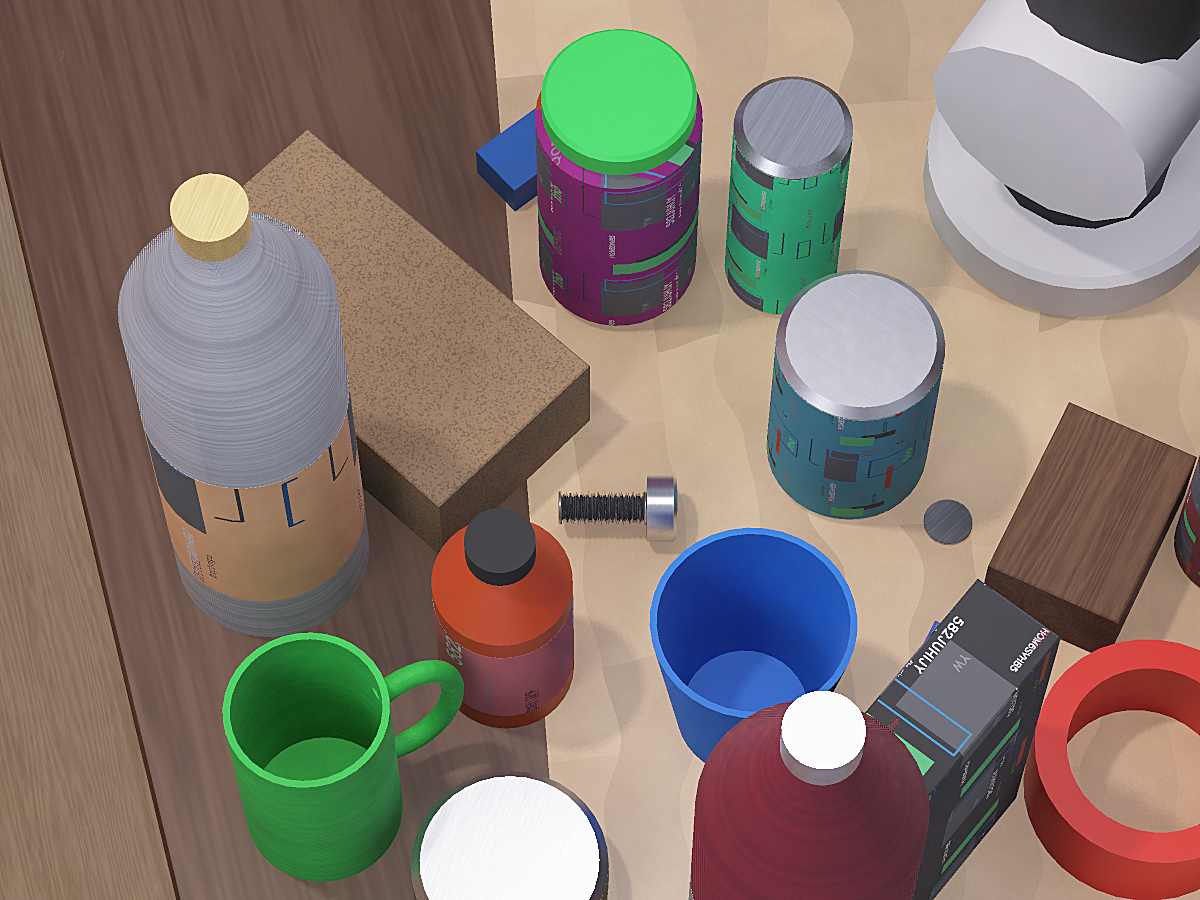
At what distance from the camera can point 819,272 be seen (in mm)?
1725

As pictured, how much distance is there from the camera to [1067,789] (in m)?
1.599

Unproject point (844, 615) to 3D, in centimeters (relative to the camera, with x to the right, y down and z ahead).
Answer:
(10.4, 7.0, 158.8)

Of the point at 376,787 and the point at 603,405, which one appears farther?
the point at 603,405

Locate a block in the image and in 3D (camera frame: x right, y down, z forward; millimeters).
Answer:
(1089, 527), at (218, 34, 1660)

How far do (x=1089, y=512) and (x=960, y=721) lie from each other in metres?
0.222

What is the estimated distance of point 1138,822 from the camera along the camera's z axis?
1643 millimetres

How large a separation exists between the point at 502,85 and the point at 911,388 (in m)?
0.308

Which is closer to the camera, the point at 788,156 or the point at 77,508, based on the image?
the point at 788,156

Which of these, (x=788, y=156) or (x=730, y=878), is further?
(x=788, y=156)

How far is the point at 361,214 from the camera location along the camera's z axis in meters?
1.715

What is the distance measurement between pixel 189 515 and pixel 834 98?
1.115ft

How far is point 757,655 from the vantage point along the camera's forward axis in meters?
1.674

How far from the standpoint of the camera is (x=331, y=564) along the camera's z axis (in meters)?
1.643

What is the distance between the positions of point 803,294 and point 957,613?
204mm

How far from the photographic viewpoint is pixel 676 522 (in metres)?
1.682

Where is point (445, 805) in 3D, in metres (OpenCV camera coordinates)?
(-0.067, 0.153, 1.609)

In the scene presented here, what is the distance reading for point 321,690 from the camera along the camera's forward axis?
1.608m

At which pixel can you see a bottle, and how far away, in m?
[247, 412], 1.483 m
